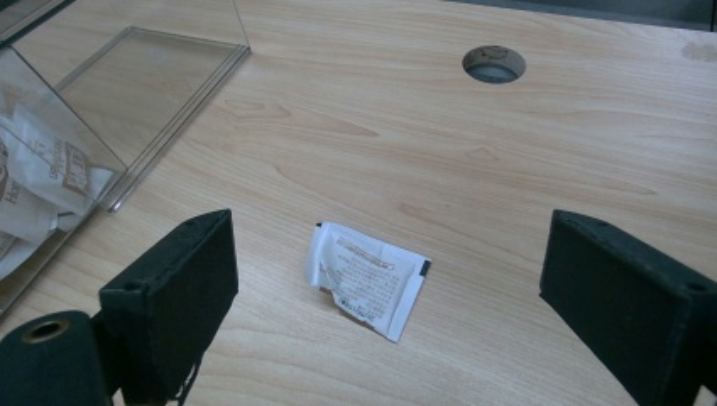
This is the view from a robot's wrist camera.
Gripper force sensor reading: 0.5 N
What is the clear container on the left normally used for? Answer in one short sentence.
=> It is normally used to hold small items while keeping them visible.
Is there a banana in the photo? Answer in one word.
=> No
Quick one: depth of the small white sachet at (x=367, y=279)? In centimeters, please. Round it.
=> ~20 centimetres
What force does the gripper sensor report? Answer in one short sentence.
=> The gripper force sensor reports 0.5 N.
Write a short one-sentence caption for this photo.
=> A small printed packet lies on a light wood-grain surface between two dark gripper fingers.
